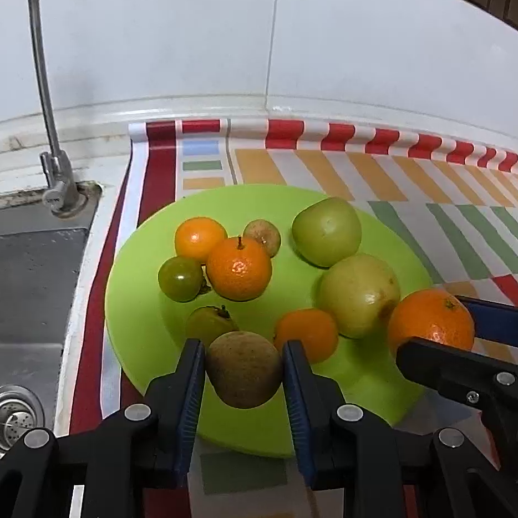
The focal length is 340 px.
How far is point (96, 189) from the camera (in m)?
0.323
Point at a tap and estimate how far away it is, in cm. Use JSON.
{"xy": [63, 197], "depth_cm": 27.8}
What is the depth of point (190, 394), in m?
0.089
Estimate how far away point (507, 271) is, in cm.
26.7
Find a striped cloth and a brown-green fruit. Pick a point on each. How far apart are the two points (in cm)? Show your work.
Striped cloth: at (494, 232), depth: about 31.2 cm
Brown-green fruit: at (245, 370), depth: about 10.8 cm
Difference in the image plane: about 29.6 cm
Depth difference = 31.2 - 10.8 = 20.4 cm
Total distance = sqrt(difference in the image plane^2 + depth difference^2) = sqrt(29.6^2 + 20.4^2) = 35.9 cm
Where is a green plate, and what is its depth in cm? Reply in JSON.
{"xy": [146, 325], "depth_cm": 18.8}
